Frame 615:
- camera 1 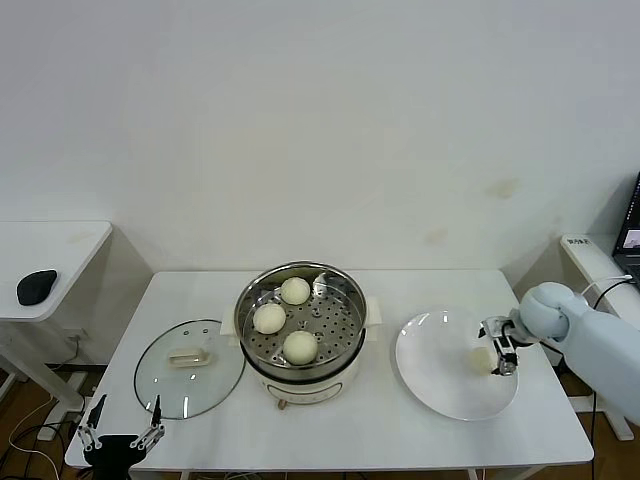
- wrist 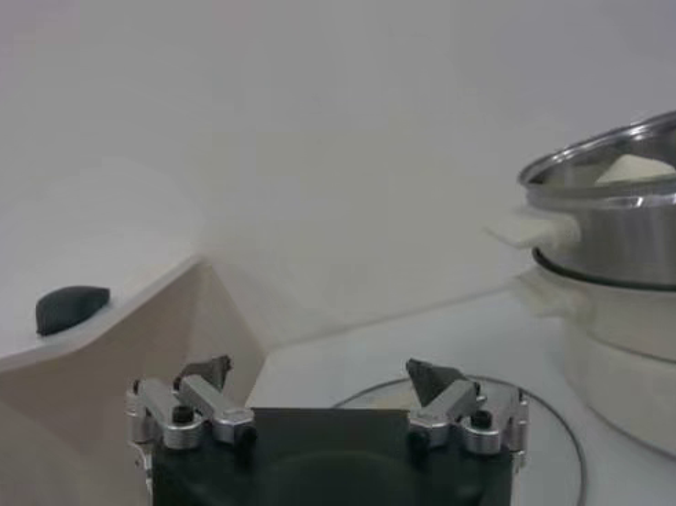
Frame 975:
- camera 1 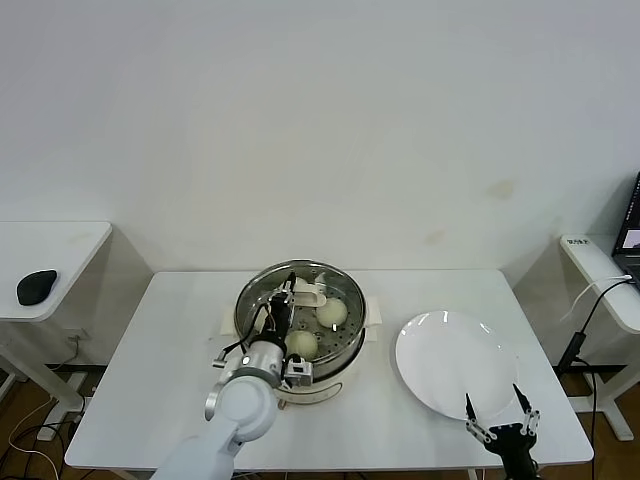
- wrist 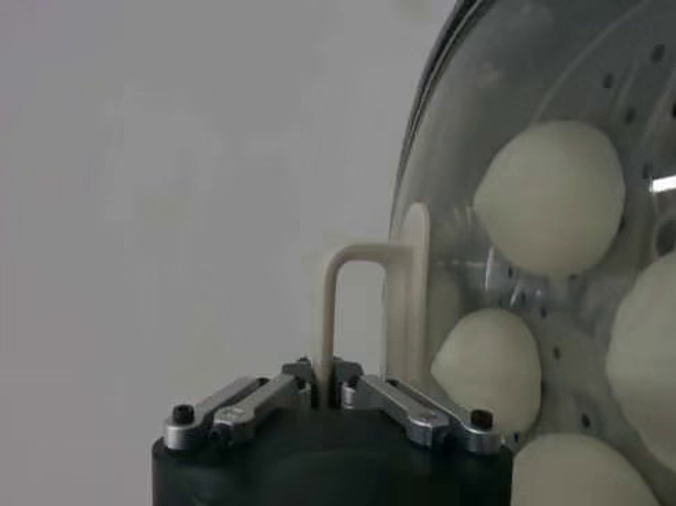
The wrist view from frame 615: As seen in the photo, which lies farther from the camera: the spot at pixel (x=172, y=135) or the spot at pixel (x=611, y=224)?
the spot at pixel (x=172, y=135)

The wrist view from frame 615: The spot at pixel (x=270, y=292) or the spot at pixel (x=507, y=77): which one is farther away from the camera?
the spot at pixel (x=270, y=292)

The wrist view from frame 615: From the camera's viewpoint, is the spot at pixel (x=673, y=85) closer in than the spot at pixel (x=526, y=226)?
no

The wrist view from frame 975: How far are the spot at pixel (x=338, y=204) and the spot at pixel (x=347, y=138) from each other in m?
about 0.075 meters

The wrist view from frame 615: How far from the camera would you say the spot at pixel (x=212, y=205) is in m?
about 0.743 meters

